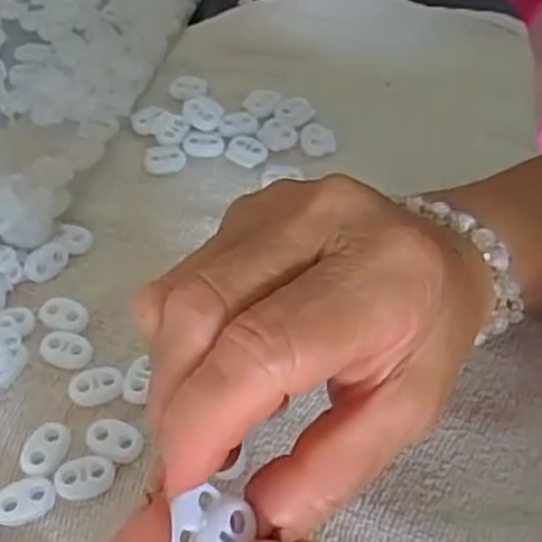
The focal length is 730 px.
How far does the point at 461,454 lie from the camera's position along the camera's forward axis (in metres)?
0.294

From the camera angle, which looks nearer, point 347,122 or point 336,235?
point 336,235

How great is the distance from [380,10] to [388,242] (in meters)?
0.348

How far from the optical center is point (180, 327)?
6.72 inches

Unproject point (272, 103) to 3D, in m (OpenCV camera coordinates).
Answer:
(0.001, -0.097, 0.418)

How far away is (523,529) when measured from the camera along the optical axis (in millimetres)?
275

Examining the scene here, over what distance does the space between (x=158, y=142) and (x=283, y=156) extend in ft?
0.226

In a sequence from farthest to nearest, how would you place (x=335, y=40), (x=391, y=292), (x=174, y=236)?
(x=335, y=40)
(x=174, y=236)
(x=391, y=292)

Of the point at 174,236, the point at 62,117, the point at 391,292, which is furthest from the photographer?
the point at 62,117

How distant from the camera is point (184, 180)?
383mm

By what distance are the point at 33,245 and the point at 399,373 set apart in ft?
0.688

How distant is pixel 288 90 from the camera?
0.436m

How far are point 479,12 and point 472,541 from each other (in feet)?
1.174

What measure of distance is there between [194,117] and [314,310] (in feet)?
0.860

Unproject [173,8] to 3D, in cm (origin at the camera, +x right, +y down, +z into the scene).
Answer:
(-6.3, -16.9, 46.2)

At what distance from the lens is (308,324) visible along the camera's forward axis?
0.162 metres

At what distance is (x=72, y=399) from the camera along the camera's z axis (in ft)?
0.979

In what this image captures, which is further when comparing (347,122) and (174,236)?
(347,122)

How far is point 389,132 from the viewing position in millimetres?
416

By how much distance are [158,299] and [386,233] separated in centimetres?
6.0

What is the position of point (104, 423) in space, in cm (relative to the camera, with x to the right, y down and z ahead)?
(-6.6, 6.0, 28.9)

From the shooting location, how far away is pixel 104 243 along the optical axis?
1.147 feet

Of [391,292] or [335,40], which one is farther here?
[335,40]
